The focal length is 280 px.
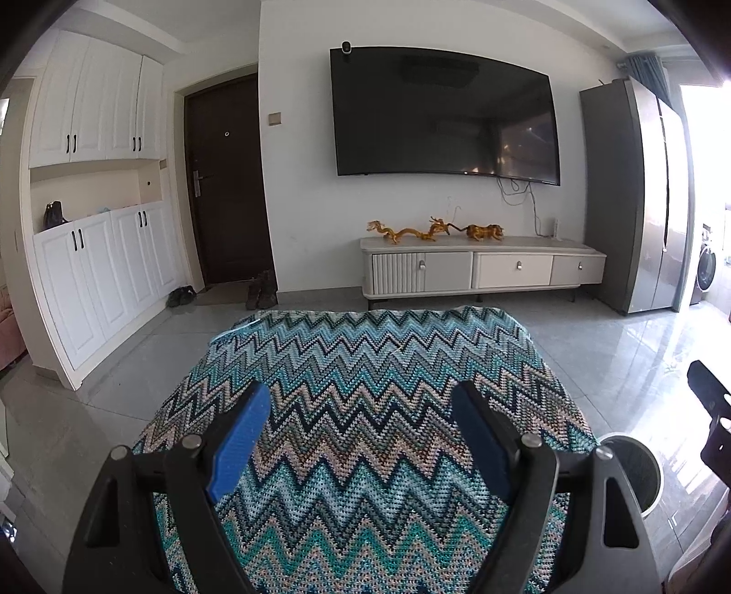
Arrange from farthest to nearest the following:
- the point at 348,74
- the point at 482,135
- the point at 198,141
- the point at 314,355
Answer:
the point at 198,141
the point at 482,135
the point at 348,74
the point at 314,355

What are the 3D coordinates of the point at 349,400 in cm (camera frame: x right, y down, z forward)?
(-1.7, 12.1, 35.6)

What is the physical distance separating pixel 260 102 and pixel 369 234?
1.17 meters

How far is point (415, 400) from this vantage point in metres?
0.35

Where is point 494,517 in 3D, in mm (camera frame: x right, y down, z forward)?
(120, 190, 180)

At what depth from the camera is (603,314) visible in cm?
140.9

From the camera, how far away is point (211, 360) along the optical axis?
44.2cm

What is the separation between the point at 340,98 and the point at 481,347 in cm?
158.7

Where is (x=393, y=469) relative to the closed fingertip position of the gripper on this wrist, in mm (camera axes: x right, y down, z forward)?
(32, 129, 121)

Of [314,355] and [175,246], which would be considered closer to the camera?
[314,355]

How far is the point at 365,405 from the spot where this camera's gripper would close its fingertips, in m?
0.23

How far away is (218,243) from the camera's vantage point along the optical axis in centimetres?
233.2

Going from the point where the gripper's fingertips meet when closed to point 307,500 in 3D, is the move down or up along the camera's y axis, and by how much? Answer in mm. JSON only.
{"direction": "down", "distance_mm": 150}

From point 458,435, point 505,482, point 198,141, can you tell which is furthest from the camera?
point 198,141

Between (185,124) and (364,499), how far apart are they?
2993mm

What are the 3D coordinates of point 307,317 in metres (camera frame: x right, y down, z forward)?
(-0.113, 0.019, 0.580)

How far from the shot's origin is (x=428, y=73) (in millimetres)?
1241

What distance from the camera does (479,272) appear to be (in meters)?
1.53

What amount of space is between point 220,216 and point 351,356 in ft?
7.77

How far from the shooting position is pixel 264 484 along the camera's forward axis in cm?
23.5

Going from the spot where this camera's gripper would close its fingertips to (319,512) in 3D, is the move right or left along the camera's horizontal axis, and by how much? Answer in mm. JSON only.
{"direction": "left", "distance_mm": 39}

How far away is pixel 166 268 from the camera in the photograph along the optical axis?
2.03 meters

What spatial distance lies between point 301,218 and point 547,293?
1820 mm

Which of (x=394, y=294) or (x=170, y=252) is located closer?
(x=394, y=294)

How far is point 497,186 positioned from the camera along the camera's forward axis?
1.59m

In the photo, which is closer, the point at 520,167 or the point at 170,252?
the point at 520,167

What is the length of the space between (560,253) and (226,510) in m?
2.00
